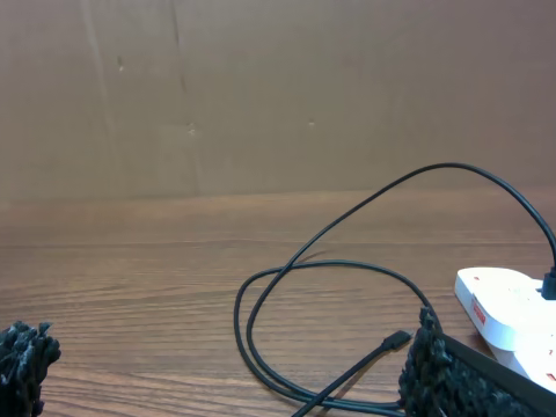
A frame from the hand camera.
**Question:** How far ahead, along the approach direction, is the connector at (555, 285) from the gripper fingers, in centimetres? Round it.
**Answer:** 15

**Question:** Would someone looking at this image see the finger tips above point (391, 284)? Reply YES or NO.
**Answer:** NO

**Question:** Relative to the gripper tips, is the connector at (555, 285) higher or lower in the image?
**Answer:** higher

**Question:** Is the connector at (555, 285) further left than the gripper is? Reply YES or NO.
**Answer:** NO

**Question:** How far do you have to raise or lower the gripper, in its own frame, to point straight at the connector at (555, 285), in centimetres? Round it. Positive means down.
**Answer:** 9

